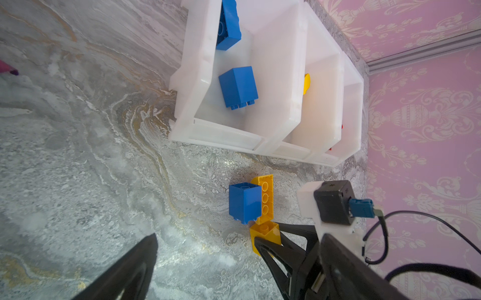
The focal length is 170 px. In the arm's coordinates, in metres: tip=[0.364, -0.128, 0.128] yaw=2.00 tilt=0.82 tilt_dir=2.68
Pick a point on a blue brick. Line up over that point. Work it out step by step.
Blue brick: pixel (229, 34)
Spot straight below the gripper: (170, 198)
Error right in the picture ≈ 0.053 m
Error up in the picture ≈ 0.171 m
Picture right, in the arm's axes = (cos(yaw), sin(yaw)) = (cos(2.00), sin(2.00)) = (-0.416, 0.909)
Picture up, in the arm's axes = (-sin(yaw), cos(yaw)) = (-0.909, -0.416)
Move = error right * picture right + error up * picture up = 0.053 * (-0.416, 0.909) + 0.171 * (-0.909, -0.416) = (-0.177, -0.023) m
New position = tip + move = (0.364, -0.128) + (-0.177, -0.023) = (0.187, -0.151) m
Distance to move = sqrt((-0.177)^2 + (-0.023)^2) = 0.178 m
Lined up before moving (within 0.02 m)? 0.178 >= 0.02, so no
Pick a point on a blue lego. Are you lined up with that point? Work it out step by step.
Blue lego: pixel (244, 193)
Spot straight below the gripper: (170, 198)
Error right in the picture ≈ 0.079 m
Error up in the picture ≈ -0.002 m
Picture right, in the arm's axes = (cos(yaw), sin(yaw)) = (cos(2.00), sin(2.00)) = (-0.416, 0.909)
Picture up, in the arm's axes = (-sin(yaw), cos(yaw)) = (-0.909, -0.416)
Move = error right * picture right + error up * picture up = 0.079 * (-0.416, 0.909) + (-0.002) * (-0.909, -0.416) = (-0.031, 0.073) m
New position = tip + move = (0.364, -0.128) + (-0.031, 0.073) = (0.333, -0.055) m
Distance to move = sqrt((-0.031)^2 + 0.073^2) = 0.079 m
Lined up (within 0.02 m)? 0.079 >= 0.02, so no
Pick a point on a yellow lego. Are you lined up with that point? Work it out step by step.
Yellow lego: pixel (264, 181)
Spot straight below the gripper: (170, 198)
Error right in the picture ≈ 0.131 m
Error up in the picture ≈ 0.003 m
Picture right, in the arm's axes = (cos(yaw), sin(yaw)) = (cos(2.00), sin(2.00)) = (-0.416, 0.909)
Picture up, in the arm's axes = (-sin(yaw), cos(yaw)) = (-0.909, -0.416)
Move = error right * picture right + error up * picture up = 0.131 * (-0.416, 0.909) + 0.003 * (-0.909, -0.416) = (-0.057, 0.118) m
New position = tip + move = (0.364, -0.128) + (-0.057, 0.118) = (0.307, -0.010) m
Distance to move = sqrt((-0.057)^2 + 0.118^2) = 0.131 m
Lined up (within 0.02 m)? 0.131 >= 0.02, so no
